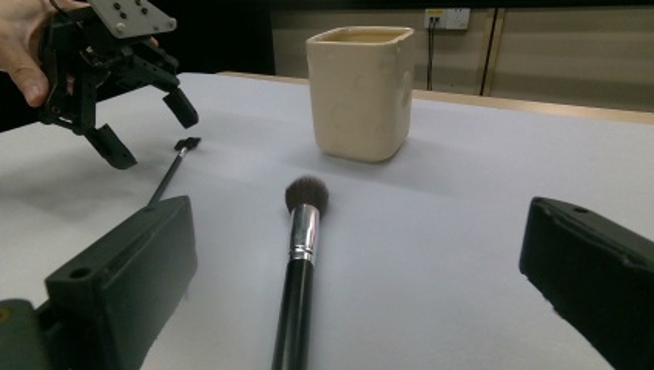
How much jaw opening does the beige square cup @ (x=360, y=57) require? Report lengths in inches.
about 3.7 inches

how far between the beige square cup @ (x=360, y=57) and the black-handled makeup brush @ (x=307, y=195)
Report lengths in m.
about 0.117 meters

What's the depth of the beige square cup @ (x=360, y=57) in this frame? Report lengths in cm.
about 26.4 centimeters

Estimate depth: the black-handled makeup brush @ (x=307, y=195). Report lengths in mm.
about 243 millimeters

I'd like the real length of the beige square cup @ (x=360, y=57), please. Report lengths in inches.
about 5.3 inches

